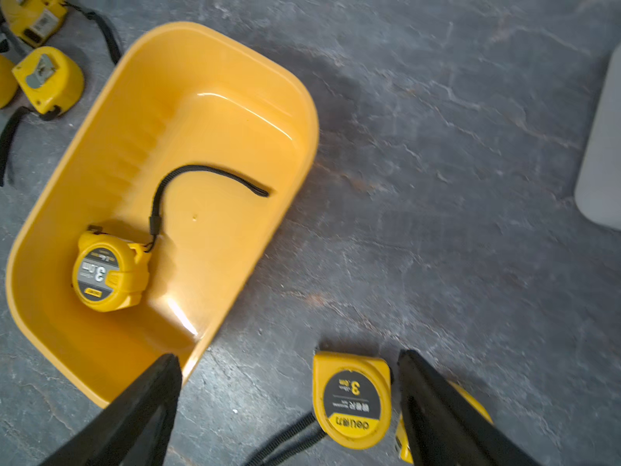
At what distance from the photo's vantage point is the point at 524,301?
21.9 centimetres

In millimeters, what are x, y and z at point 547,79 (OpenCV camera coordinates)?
(194, -118, 232)

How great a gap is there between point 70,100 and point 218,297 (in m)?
0.25

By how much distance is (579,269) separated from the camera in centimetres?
21.9

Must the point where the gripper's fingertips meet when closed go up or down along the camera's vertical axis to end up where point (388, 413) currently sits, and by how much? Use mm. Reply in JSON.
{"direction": "down", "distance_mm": 68}

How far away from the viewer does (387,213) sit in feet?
0.75

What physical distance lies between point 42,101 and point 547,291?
482 millimetres

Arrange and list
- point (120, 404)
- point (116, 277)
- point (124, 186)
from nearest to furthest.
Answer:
point (120, 404) → point (116, 277) → point (124, 186)

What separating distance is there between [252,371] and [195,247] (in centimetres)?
11.4

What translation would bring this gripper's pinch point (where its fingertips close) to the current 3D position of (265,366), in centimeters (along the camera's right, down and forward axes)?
(-3.1, 5.8, 12.9)

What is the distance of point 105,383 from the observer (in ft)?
0.58

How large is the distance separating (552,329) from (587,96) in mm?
175

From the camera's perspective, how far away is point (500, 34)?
23.7 cm

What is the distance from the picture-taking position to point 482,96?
9.19 inches

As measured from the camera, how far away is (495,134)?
0.23 meters

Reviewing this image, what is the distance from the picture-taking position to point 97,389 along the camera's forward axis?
170 millimetres

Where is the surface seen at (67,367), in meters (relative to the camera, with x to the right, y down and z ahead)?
(-0.169, 0.088, 0.168)

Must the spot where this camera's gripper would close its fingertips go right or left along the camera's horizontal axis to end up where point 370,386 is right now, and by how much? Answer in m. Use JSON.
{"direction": "right", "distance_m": 0.051}

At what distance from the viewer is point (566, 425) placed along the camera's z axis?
21.1cm

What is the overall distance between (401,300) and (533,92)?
19.4 cm

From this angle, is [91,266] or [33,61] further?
[33,61]

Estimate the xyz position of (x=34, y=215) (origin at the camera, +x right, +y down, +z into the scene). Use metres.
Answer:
(-0.208, -0.012, 0.177)

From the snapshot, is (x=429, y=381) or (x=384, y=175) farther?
(x=384, y=175)

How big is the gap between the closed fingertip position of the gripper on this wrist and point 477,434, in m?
0.06

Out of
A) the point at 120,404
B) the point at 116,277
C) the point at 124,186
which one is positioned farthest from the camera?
the point at 124,186

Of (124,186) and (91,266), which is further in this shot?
(124,186)

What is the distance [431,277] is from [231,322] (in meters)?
0.17
